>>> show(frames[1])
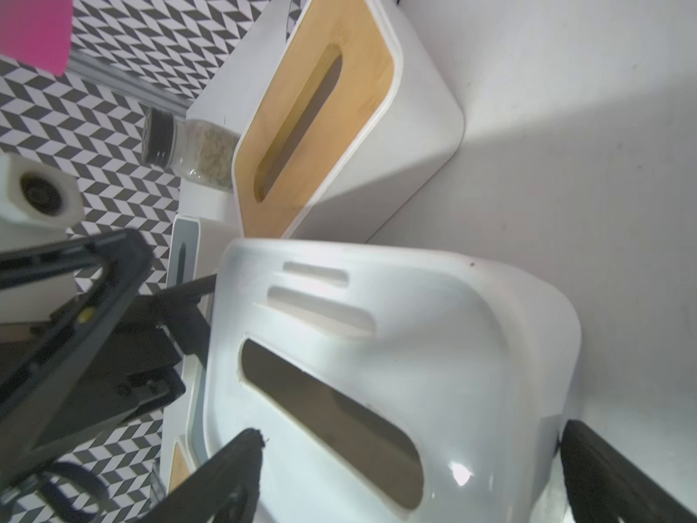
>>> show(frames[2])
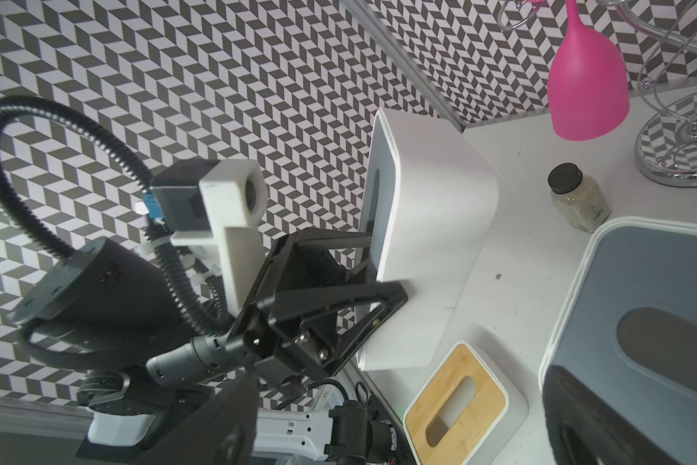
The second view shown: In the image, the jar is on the right.
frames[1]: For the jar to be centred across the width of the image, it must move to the right.
